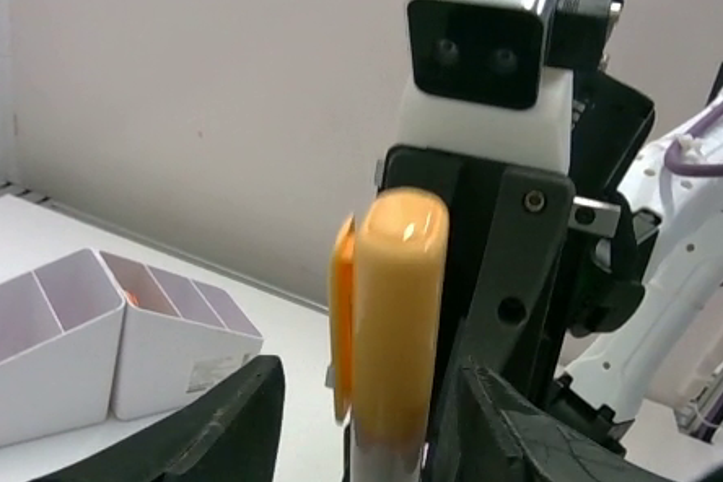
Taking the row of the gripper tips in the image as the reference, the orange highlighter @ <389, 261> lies above it.
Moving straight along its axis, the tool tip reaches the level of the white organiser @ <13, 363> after 0.184 m.
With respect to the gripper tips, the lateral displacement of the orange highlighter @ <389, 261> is 0.006 m right.
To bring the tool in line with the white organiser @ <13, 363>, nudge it left.
